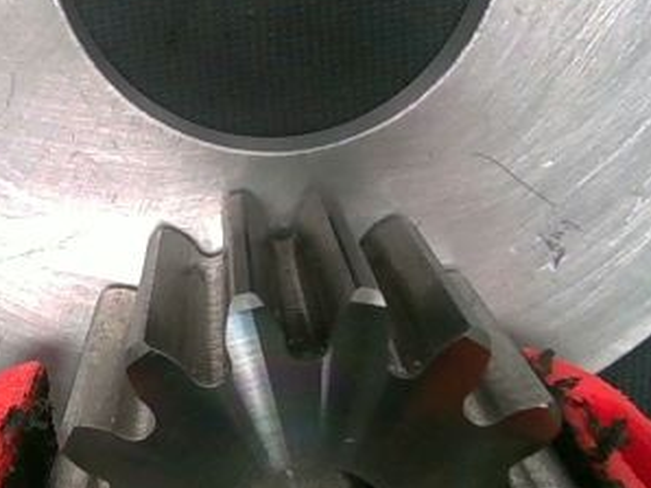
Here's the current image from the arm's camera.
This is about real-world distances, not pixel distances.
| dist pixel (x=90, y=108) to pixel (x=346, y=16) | 1.3 inches. |
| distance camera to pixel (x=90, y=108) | 3.7 inches. |
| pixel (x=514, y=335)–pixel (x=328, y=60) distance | 1.6 inches. |
